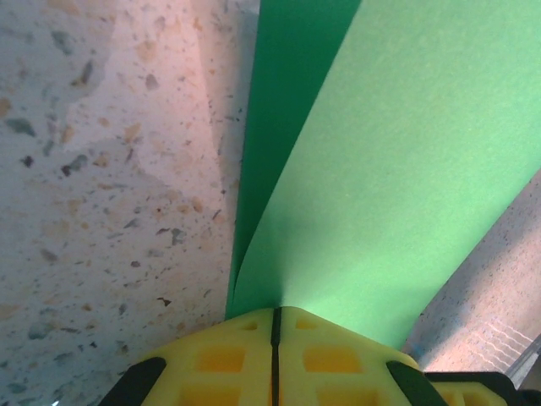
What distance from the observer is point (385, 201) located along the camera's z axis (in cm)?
10.4

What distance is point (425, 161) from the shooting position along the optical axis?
11.0 cm

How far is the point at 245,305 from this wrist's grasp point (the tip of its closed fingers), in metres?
0.014

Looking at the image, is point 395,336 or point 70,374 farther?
point 395,336

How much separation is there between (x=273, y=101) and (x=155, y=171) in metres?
0.027

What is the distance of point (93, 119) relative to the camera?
4.9 centimetres

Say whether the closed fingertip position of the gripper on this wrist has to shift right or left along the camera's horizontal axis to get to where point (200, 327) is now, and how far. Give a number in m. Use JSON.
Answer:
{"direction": "left", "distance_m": 0.018}

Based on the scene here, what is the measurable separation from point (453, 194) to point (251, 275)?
0.320ft

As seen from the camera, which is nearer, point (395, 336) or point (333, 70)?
point (333, 70)

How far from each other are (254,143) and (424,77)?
0.191 feet

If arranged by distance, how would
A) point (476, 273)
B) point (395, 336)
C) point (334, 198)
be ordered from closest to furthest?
point (334, 198), point (395, 336), point (476, 273)

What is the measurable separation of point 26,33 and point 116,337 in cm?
5.4

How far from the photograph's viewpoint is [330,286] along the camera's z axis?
0.102 metres

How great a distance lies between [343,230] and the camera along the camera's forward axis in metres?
0.096

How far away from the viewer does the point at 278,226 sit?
8.0 centimetres

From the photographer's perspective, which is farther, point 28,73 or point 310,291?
point 310,291

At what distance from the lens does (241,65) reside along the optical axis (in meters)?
0.060

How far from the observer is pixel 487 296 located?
0.752 feet

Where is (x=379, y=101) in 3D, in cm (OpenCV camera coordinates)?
(2.8, -2.6, 8.5)

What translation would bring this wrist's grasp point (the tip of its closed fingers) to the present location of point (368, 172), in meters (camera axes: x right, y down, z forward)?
(0.026, -0.043, 0.000)

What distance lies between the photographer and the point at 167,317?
0.234 feet

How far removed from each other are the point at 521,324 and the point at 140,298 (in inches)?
17.47

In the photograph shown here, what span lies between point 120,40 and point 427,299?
0.162 meters

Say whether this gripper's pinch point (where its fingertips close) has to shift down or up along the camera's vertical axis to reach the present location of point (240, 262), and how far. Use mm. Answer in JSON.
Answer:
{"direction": "up", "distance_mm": 20}

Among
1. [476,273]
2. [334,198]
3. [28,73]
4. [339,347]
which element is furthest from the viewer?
[476,273]

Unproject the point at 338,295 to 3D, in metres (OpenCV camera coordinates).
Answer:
(0.022, 0.030, 0.107)

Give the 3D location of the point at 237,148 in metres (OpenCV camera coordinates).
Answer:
(-0.007, -0.011, 0.066)
